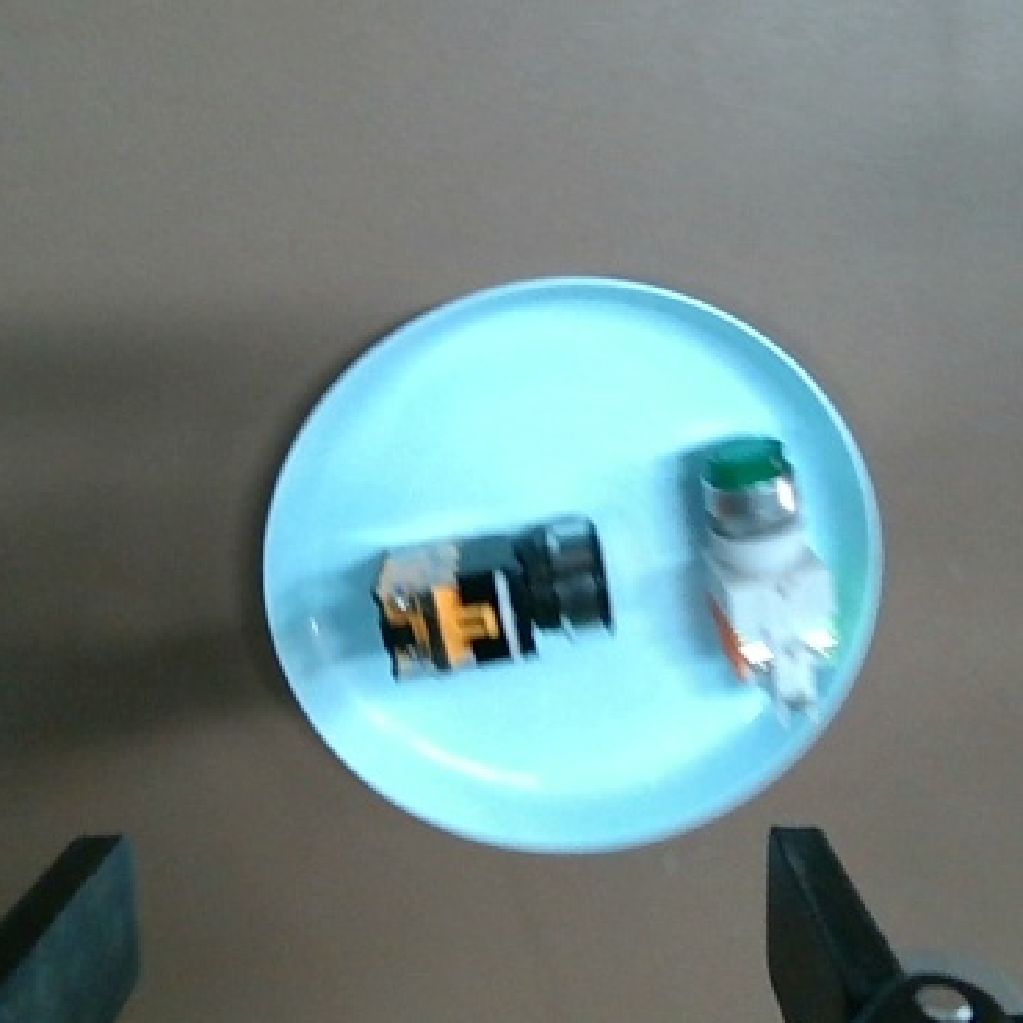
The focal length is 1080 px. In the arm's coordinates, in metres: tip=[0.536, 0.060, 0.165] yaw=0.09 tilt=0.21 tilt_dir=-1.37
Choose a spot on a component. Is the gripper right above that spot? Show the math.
Component: pixel (471, 601)
Spot straight below the gripper: (478, 489)
Gap right in the image ≈ -0.002 m
Gap up in the image ≈ -0.022 m
Image right, in the arm's axes = (cos(yaw), sin(yaw)) = (cos(0.09), sin(0.09)) = (0.996, 0.090)
Image up, in the arm's axes = (-sin(yaw), cos(yaw)) = (-0.090, 0.996)
Move = gap right × image right + gap up × image up = -0.002 × (0.996, 0.090) + (-0.022) × (-0.090, 0.996) = (0.000, -0.022) m
Goal = tip + move = (0.536, 0.060) + (0.000, -0.022) = (0.536, 0.038) m
Distance to move = √(0.000² + (-0.022)²) = 0.022 m
Lined up (within 0.02 m)? 0.022 ≥ 0.02, so no
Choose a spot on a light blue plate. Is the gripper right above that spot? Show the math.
Light blue plate: pixel (532, 402)
Spot straight below the gripper: (478, 489)
Gap right in the image ≈ 0.017 m
Gap up in the image ≈ 0.028 m
Image right, in the arm's axes = (cos(yaw), sin(yaw)) = (cos(0.09), sin(0.09)) = (0.996, 0.090)
Image up, in the arm's axes = (-sin(yaw), cos(yaw)) = (-0.090, 0.996)
Move = gap right × image right + gap up × image up = 0.017 × (0.996, 0.090) + 0.028 × (-0.090, 0.996) = (0.014, 0.029) m
Goal = tip + move = (0.536, 0.060) + (0.014, 0.029) = (0.550, 0.089) m
Distance to move = √(0.014² + 0.029²) = 0.032 m
Lined up (within 0.02 m)? 0.032 ≥ 0.02, so no
